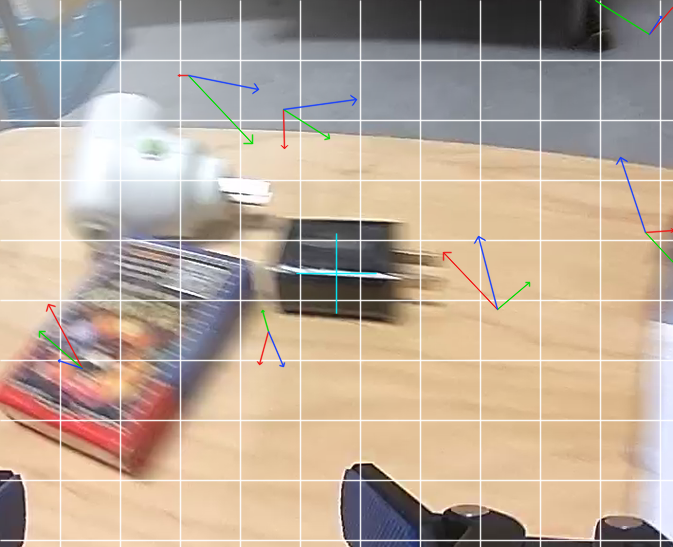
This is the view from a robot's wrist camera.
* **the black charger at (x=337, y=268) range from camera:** 0.251 meters
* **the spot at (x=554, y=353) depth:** 0.244 meters
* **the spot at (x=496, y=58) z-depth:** 1.208 meters
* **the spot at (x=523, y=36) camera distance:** 1.267 meters
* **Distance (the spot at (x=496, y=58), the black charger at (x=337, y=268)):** 1.072 meters
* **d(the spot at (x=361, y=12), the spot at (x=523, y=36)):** 0.331 meters
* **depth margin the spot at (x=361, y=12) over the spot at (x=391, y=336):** 1.117 meters
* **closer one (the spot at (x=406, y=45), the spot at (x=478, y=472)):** the spot at (x=478, y=472)
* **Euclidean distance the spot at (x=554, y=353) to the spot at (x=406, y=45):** 1.109 meters
